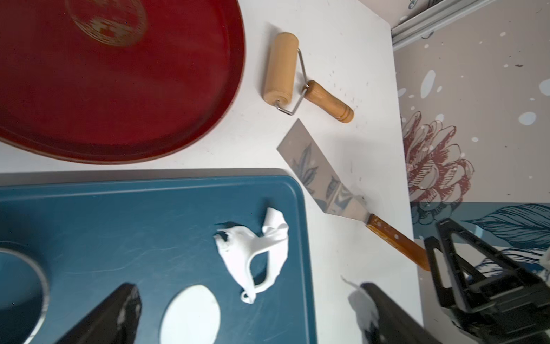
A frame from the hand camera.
Given the surface at (x=355, y=254) and the surface at (x=170, y=260), the farther one from the lens is the surface at (x=355, y=254).
The distance between the lens and the surface at (x=499, y=282) is 24.7 cm.
Relative to the camera, the surface at (x=471, y=34) sits at a depth of 57.2 cm.
The camera is separated from the surface at (x=309, y=27) by 42.6 cm.
Between the surface at (x=80, y=141) and the surface at (x=279, y=141), the object deeper in the scene is the surface at (x=279, y=141).
As the crow flies, the surface at (x=471, y=34) to the surface at (x=355, y=254) is 54.3 cm.
